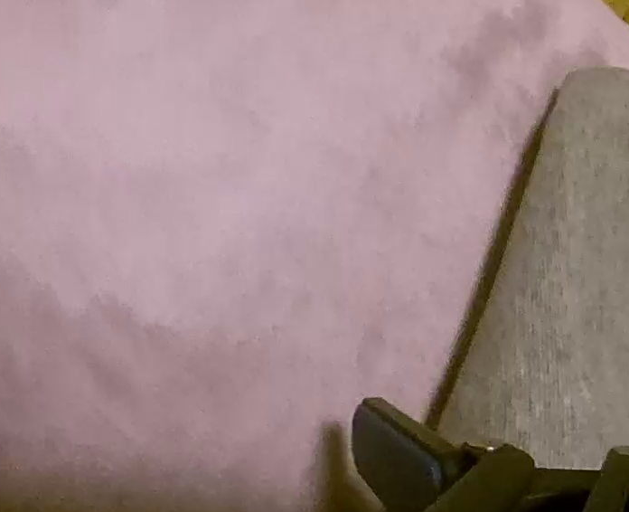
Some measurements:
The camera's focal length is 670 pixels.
Query: What is the true 3D distance from the spot at pixel 76,340 to the spot at pixel 200,70?
Result: About 11.3 centimetres
Query: What is the true 3D distance from the spot at pixel 171,27 to the spot at pixel 72,187?
Result: About 8.2 centimetres
Query: What is the true 3D distance from the spot at pixel 299,279 to the spot at pixel 343,509?
Result: About 7.0 centimetres
Query: Which lies at a shorter distance from the camera: the spot at pixel 200,70 or the spot at pixel 427,459?
Result: The spot at pixel 427,459
Query: Estimate depth: the spot at pixel 72,187.
Result: About 18.2 centimetres
